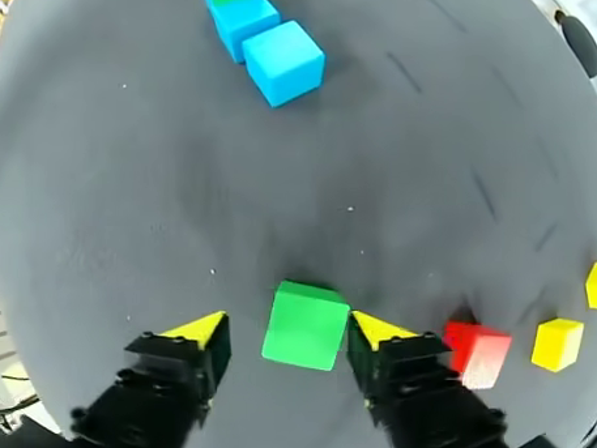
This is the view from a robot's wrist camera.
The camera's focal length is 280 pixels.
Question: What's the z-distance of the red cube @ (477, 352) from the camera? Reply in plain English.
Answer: The range from the camera to the red cube @ (477, 352) is 10.2 centimeters.

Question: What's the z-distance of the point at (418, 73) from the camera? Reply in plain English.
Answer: The range from the camera to the point at (418, 73) is 14.2 centimeters.

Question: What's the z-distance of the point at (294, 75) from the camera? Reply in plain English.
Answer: The range from the camera to the point at (294, 75) is 11.7 centimeters.

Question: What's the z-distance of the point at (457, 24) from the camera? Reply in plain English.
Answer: The range from the camera to the point at (457, 24) is 14.6 centimeters.

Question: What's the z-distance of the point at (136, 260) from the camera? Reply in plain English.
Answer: The range from the camera to the point at (136, 260) is 13.3 centimeters.

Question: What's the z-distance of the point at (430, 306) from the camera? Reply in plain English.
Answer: The range from the camera to the point at (430, 306) is 13.3 centimeters.

